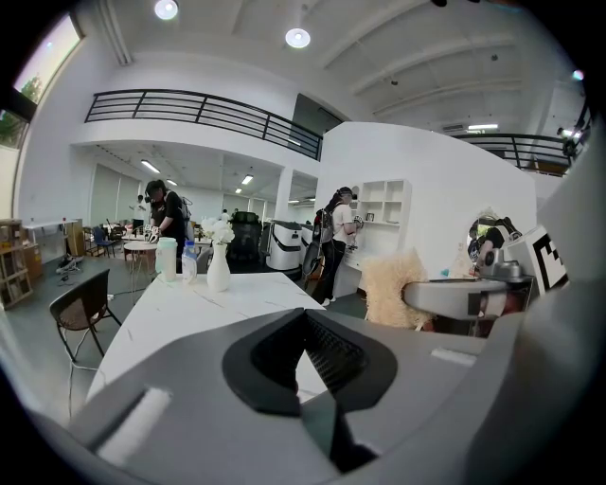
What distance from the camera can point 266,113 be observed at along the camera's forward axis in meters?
2.673

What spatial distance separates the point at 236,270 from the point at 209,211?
4.505 m

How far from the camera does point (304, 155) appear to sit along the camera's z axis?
131.04 inches

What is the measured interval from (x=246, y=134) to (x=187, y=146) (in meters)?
1.256

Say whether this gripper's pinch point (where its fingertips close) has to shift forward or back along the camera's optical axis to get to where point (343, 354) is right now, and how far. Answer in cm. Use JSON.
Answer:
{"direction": "back", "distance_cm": 4.9}

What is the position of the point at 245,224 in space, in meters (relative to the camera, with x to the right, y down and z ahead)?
(-0.826, -0.236, 1.999)

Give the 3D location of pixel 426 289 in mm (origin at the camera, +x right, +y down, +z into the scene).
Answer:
(116, 46, 105)

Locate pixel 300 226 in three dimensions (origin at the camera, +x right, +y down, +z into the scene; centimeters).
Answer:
(-3.0, -24.4, 261.1)

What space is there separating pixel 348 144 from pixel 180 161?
170.21 inches

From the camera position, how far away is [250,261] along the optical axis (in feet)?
6.728

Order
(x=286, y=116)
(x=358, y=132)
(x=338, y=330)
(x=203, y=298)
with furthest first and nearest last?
(x=286, y=116) → (x=358, y=132) → (x=203, y=298) → (x=338, y=330)

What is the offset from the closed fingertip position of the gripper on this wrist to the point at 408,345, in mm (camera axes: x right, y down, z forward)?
(37, -9, -66)

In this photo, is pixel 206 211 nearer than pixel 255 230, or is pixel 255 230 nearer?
pixel 255 230

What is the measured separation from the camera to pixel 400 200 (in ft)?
5.885

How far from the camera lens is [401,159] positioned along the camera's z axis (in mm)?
1789

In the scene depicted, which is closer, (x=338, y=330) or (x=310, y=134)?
(x=338, y=330)

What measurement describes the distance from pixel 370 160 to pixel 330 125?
2.769 metres

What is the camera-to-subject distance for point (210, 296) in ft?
1.627

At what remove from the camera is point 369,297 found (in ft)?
0.511

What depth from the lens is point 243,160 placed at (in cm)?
300.2

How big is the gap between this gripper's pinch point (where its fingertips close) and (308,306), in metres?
0.501

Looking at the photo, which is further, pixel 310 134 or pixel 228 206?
pixel 228 206

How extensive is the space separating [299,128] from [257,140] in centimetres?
129.2

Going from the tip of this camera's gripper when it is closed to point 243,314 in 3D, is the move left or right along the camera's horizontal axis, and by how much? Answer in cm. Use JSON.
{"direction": "left", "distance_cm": 20.9}

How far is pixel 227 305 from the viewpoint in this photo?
464 mm

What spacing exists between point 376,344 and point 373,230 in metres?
2.389

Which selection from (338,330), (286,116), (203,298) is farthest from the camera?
(286,116)
